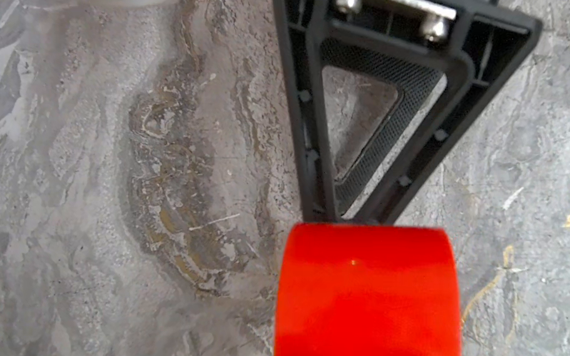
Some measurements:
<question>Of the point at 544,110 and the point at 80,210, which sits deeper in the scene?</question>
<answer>It's the point at 80,210.</answer>
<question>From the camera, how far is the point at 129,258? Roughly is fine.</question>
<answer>The camera is 227mm from the point at 129,258.</answer>
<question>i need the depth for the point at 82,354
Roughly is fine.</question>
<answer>Maybe 224mm.</answer>
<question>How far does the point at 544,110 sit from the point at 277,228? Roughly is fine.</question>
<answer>Around 144mm.</answer>
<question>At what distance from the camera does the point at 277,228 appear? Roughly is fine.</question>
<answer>I'd estimate 212mm.</answer>
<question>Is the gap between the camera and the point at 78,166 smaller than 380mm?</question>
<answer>Yes</answer>
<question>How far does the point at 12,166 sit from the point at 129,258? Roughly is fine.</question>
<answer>Straight line: 80mm.</answer>
